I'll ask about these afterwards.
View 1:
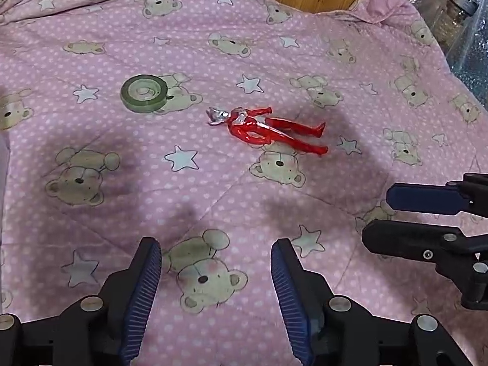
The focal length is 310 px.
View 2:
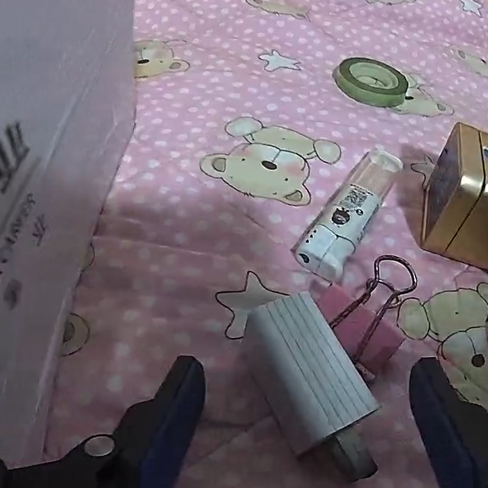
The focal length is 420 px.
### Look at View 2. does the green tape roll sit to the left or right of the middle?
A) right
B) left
A

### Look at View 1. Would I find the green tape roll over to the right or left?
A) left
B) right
A

